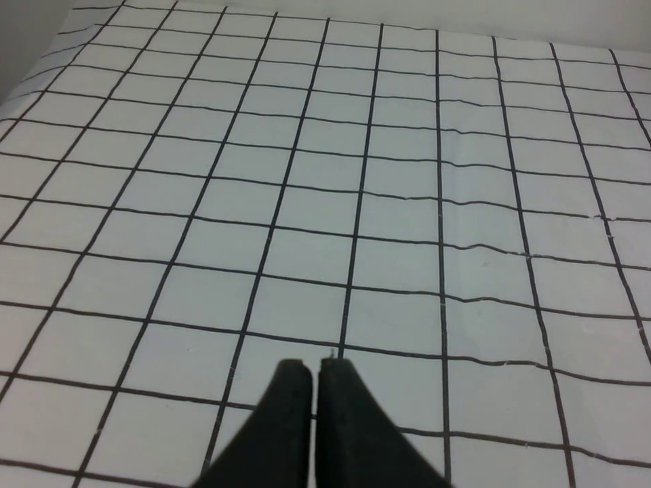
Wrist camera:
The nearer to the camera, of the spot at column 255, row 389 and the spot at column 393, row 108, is the spot at column 255, row 389.
